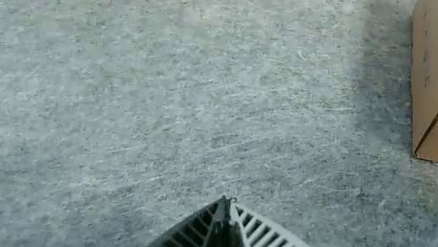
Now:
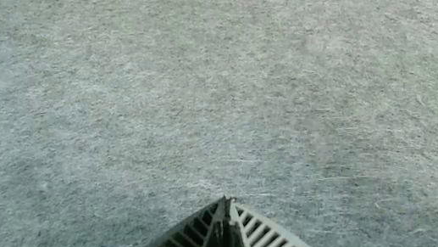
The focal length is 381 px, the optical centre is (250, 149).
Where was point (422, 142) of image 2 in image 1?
[305, 95]
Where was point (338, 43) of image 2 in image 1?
[216, 11]
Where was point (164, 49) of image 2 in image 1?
[29, 46]
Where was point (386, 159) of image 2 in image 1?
[273, 119]
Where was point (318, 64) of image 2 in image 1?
[198, 35]
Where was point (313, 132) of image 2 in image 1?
[197, 106]
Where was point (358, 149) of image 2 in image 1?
[245, 114]
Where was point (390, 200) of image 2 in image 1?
[279, 158]
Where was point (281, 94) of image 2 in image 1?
[162, 73]
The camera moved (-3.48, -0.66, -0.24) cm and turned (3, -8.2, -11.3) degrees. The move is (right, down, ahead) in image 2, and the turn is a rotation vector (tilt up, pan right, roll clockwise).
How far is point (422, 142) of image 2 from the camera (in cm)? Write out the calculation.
Same point in image 1: (305, 95)
Lens distortion: small
With the camera's turn undone = (305, 95) rotated by (-3, 8.2, 11.3) degrees = (369, 131)
Shift in x = 369 - 422 = -53 px
Pixels from centre = 369 - 250 = 119 px
Depth = (focal length · move right - pixels from centre · move ahead) / shift = (381 · (-3.48) - 119 · (-0.24)) / (-53) = (-1325.88 - (-28.56)) / (-53) = -1297.32 / (-53) = 24.5 cm
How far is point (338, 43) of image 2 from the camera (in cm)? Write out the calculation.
Same point in image 1: (216, 11)
Lens distortion: small
With the camera's turn undone = (216, 11) rotated by (-3, 8.2, 11.3) degrees = (296, 34)
Shift in x = 296 - 338 = -42 px
Pixels from centre = 296 - 250 = 46 px
Depth = (focal length · move right - pixels from centre · move ahead) / shift = (381 · (-3.48) - 46 · (-0.24)) / (-42) = (-1325.88 - (-11.04)) / (-42) = -1314.84 / (-42) = 31.3 cm
